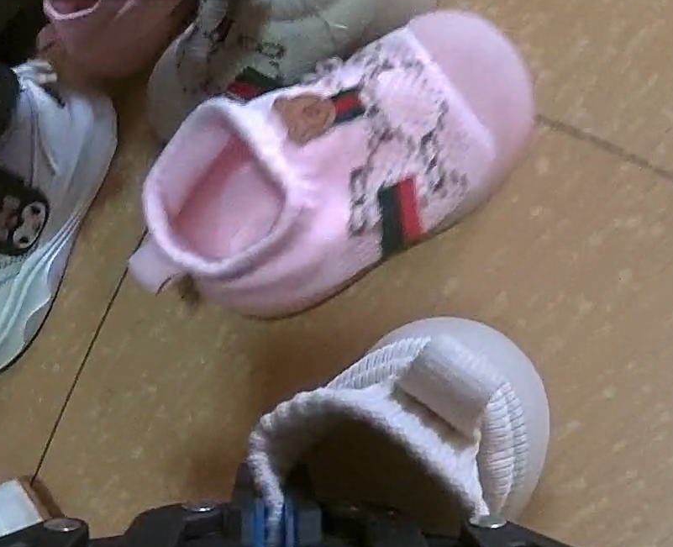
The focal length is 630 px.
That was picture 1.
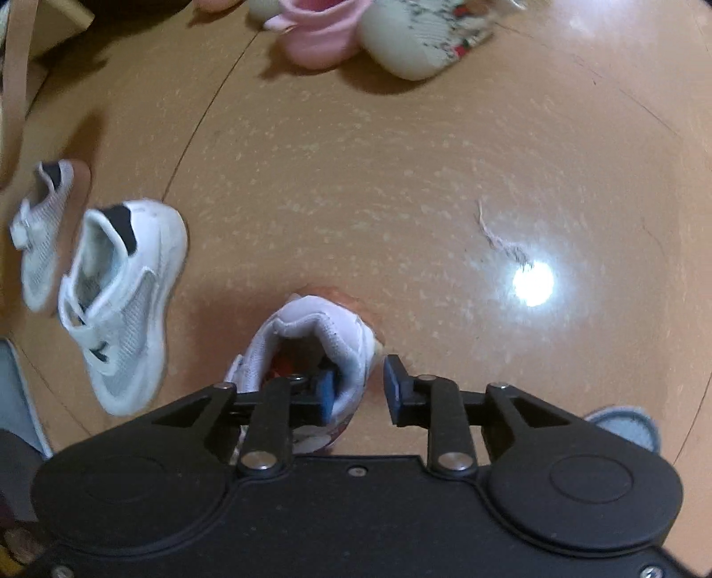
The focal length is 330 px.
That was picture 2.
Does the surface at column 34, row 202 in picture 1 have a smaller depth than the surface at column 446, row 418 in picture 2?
no
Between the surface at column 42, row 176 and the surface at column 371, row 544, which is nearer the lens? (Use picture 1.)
the surface at column 371, row 544
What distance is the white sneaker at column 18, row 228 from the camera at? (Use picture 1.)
25.5 cm
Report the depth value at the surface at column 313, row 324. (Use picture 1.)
23.1 cm
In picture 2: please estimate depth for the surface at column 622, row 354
16.3 cm
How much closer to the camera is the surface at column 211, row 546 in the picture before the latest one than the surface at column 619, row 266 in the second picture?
8.2 cm
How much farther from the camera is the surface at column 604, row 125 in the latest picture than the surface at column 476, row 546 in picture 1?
10.1 cm
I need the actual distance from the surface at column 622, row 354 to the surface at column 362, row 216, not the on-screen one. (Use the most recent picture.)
20.3 cm
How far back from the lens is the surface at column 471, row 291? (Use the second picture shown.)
20.2 cm
